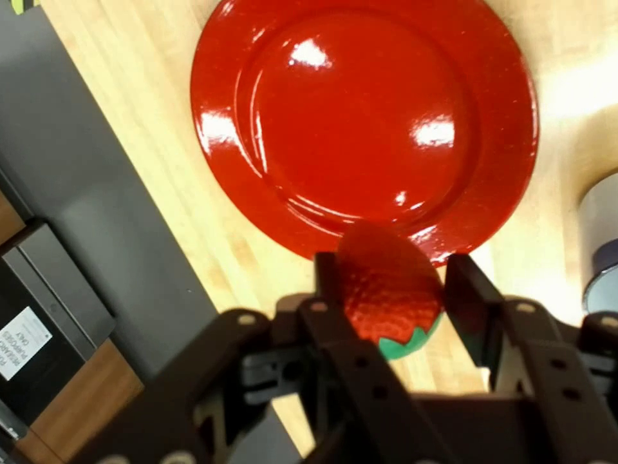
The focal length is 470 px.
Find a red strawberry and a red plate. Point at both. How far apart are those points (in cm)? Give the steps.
Red strawberry: pixel (393, 287), depth ≈ 15.9 cm
Red plate: pixel (364, 105), depth ≈ 35.0 cm
Offset in the image plane ≈ 11.4 cm
Depth offset = 35.0 - 15.9 = 19.1 cm
Total distance = √(offset in the image plane² + depth offset²) = √(11.4² + 19.1²) = 22.2 cm
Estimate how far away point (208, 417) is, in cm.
9.1
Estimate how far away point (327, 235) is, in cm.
42.5
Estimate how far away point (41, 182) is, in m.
2.36
